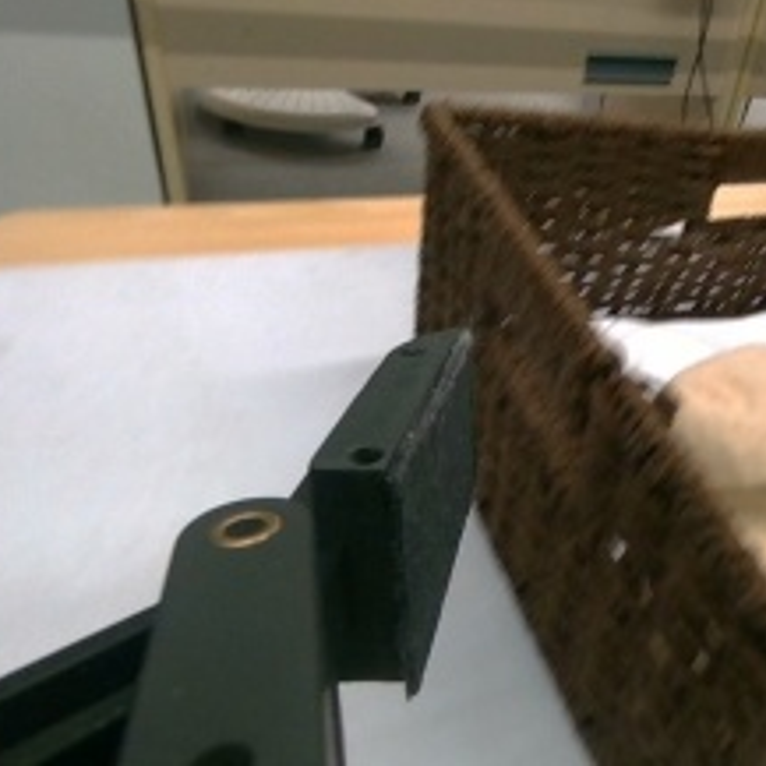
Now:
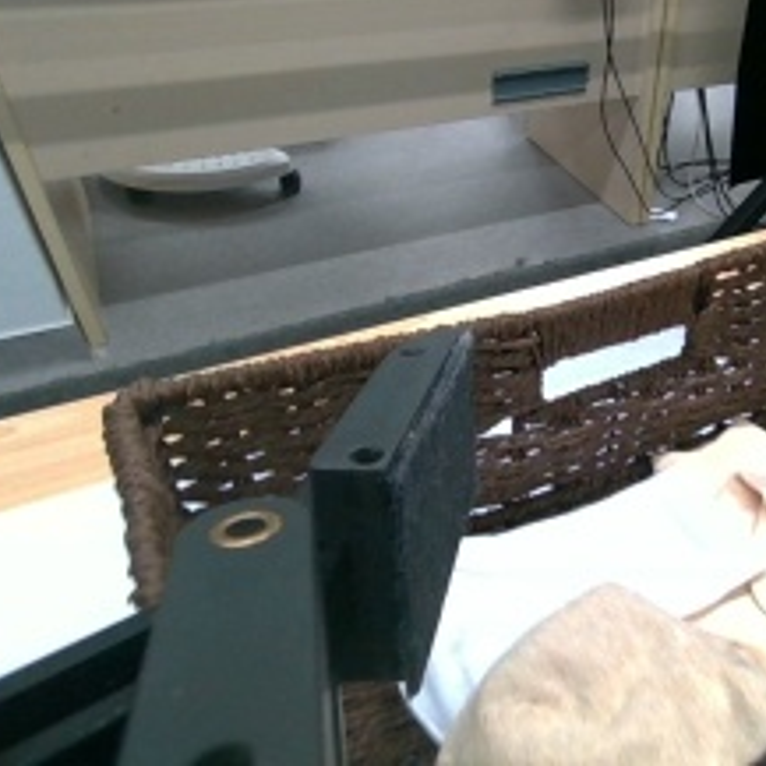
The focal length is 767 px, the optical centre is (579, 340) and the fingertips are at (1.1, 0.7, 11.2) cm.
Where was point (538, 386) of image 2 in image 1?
[709, 199]
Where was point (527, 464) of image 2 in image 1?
[689, 266]
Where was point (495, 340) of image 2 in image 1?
[690, 143]
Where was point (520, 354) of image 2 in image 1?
[705, 162]
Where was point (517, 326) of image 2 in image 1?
[708, 135]
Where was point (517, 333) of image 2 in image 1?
[707, 141]
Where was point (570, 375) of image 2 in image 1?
[732, 200]
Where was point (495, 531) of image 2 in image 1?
[652, 321]
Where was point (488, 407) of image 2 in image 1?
[670, 207]
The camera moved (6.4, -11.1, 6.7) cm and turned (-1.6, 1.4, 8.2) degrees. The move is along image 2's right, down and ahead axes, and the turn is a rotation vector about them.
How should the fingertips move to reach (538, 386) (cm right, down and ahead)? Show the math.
Match in image 1: (709, 199)
Lens distortion: small
Without the rotation = (709, 199) rotated by (1.6, -1.4, -8.2) degrees = (668, 161)
Shift in y = 161 - 386 = -225 px
Pixels from centre = 161 - 340 = -179 px
Depth = (focal length * move down - pixels from centre * move ahead) / shift = (767 * (-11.1) - (-179) * 6.7) / (-225) = (-8513.7 - (-1199.3)) / (-225) = -7314.4 / (-225) = 32.5 cm
Right of the camera = (x - centre x) * depth / focal length = (538 - 579) * 32.5 / 767 = -1.7 cm
Down from the camera = (y - centre y) * depth / focal length = (386 - 340) * 32.5 / 767 = 1.9 cm
From the fingertips = (right, down, depth) - fingertips = (-1.7, 1.9, 32.5) - (1.1, 0.7, 11.2) = (-2.8, 1.2, 21.3) cm
Between the fingers? no
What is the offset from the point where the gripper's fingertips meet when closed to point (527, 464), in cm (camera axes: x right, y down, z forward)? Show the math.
Match in image 1: (689, 266)
Lens distortion: small
Without the rotation = (689, 266) rotated by (1.6, -1.4, -8.2) degrees = (657, 231)
Shift in y = 231 - 464 = -233 px
Pixels from centre = 231 - 340 = -109 px
Depth = (focal length * move down - pixels from centre * move ahead) / shift = (767 * (-11.1) - (-109) * 6.7) / (-233) = (-8513.7 - (-730.3)) / (-233) = -7783.4 / (-233) = 33.4 cm
Right of the camera = (x - centre x) * depth / focal length = (527 - 579) * 33.4 / 767 = -2.3 cm
Down from the camera = (y - centre y) * depth / focal length = (464 - 340) * 33.4 / 767 = 5.4 cm
From the fingertips = (right, down, depth) - fingertips = (-2.3, 5.4, 33.4) - (1.1, 0.7, 11.2) = (-3.4, 4.7, 22.2) cm
Between the fingers? no
